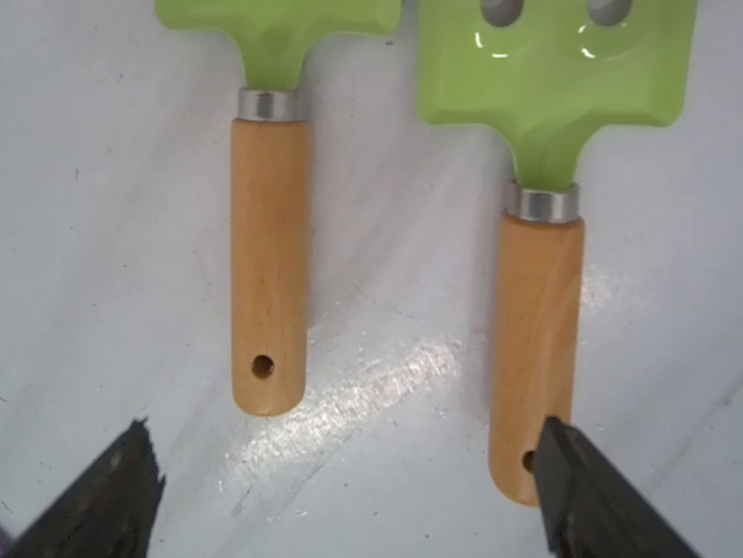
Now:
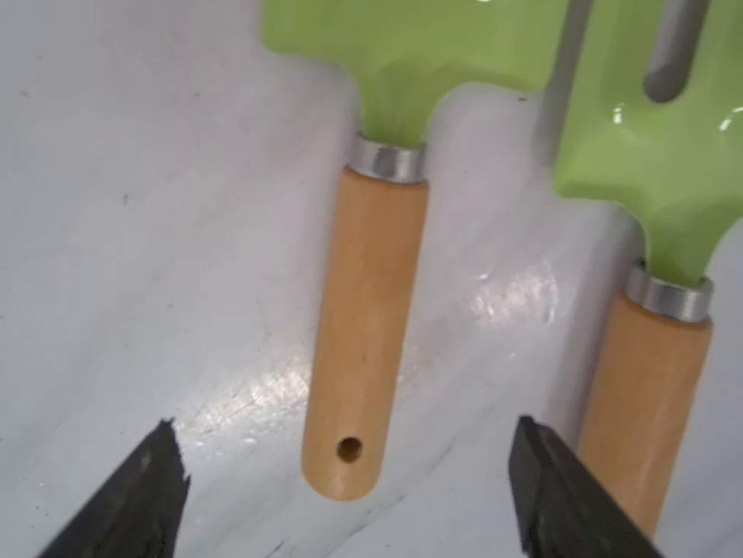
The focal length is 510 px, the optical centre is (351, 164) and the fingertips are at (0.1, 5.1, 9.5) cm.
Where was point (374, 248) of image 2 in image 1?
[257, 180]
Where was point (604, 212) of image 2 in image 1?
[482, 138]
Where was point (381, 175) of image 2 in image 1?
[262, 118]
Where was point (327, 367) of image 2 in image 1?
[237, 294]
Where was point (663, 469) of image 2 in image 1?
[560, 371]
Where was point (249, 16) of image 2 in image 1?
[150, 2]
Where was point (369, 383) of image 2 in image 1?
[269, 304]
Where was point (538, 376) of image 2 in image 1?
[454, 302]
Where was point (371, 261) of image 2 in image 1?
[256, 193]
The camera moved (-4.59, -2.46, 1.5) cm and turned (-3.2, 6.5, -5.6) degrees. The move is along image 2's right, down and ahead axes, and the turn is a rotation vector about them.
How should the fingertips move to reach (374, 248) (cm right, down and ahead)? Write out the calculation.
In image 1: (257, 180)
Lens distortion: small
With the camera's turn undone = (257, 180) rotated by (3.2, -6.5, 5.6) degrees = (196, 139)
Parallax in x = 196 - 374 = -178 px
Pixels from centre = 196 - 351 = -155 px
Depth = (focal length · move right - pixels from centre · move ahead) / parallax = (510 · (-4.59) - (-155) · 1.5) / (-178) = (-2340.9 - (-232.5)) / (-178) = -2108.4 / (-178) = 11.8 cm
Right of the camera ≈ 0.5 cm
Down from the camera ≈ 1.8 cm
From the fingertips = (right, down, depth) - fingertips = (0.5, 1.8, 11.8) - (0.1, 5.1, 9.5) = (0.4, -3.3, 2.3) cm
Is that point where the fingertips would close? no
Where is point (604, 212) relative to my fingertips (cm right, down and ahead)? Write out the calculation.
In image 1: (482, 138)
Lens distortion: small
With the camera's turn undone = (482, 138) rotated by (3.2, -6.5, 5.6) degrees = (425, 120)
Parallax in x = 425 - 604 = -179 px
Pixels from centre = 425 - 351 = 74 px
Depth = (focal length · move right - pixels from centre · move ahead) / parallax = (510 · (-4.59) - 74 · 1.5) / (-179) = (-2340.9 - 111) / (-179) = -2451.9 / (-179) = 13.7 cm
Right of the camera = (x - centre x) · depth / focal length = (604 - 351) · 13.7 / 510 = 6.8 cm
Down from the camera = (y - centre y) · depth / focal length = (212 - 164) · 13.7 / 510 = 1.3 cm
From the fingertips = (right, down, depth) - fingertips = (6.8, 1.3, 13.7) - (0.1, 5.1, 9.5) = (6.7, -3.8, 4.2) cm
Is that point where the fingertips would close? no
